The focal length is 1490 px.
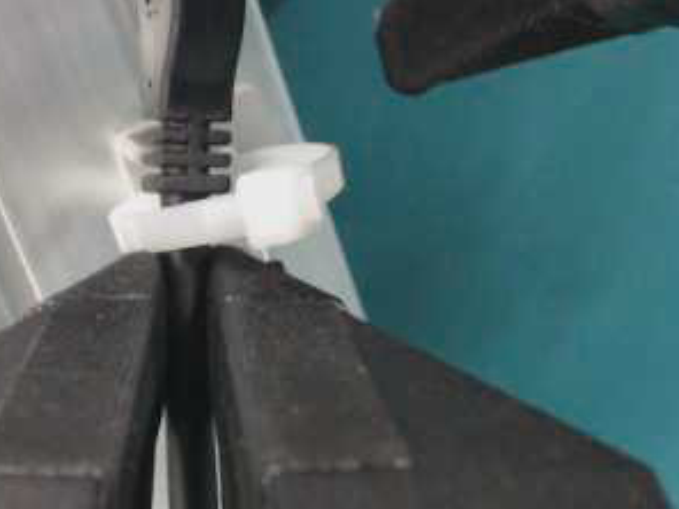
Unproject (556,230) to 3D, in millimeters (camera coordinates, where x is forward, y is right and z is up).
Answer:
(250, 35, 4)

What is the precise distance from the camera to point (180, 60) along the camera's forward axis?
14.4 cm

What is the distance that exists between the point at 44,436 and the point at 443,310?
16.2 cm

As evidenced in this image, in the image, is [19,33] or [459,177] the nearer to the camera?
[19,33]

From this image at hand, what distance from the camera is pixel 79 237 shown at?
0.198 metres

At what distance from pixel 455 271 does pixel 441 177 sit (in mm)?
16

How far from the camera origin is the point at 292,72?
0.226 m

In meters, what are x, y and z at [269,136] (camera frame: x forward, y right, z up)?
(0.197, -0.009, 0.016)

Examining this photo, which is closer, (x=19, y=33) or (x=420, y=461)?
(x=420, y=461)

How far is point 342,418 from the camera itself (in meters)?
0.092

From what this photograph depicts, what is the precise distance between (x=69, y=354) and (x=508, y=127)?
0.475ft

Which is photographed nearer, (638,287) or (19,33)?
(19,33)

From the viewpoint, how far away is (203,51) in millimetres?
144

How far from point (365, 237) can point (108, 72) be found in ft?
0.194

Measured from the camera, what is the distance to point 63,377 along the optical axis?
101mm

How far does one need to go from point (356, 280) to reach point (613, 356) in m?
0.050

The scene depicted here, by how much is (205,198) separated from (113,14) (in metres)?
0.050

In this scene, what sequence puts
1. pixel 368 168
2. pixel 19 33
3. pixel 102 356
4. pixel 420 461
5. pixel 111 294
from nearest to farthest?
1. pixel 420 461
2. pixel 102 356
3. pixel 111 294
4. pixel 19 33
5. pixel 368 168

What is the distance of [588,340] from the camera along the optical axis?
10.16 inches

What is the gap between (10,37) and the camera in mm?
188

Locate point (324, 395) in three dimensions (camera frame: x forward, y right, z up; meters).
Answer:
(0.097, -0.001, -0.009)

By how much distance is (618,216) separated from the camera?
0.254 metres

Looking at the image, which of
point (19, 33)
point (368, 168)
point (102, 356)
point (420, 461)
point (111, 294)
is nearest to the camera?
point (420, 461)
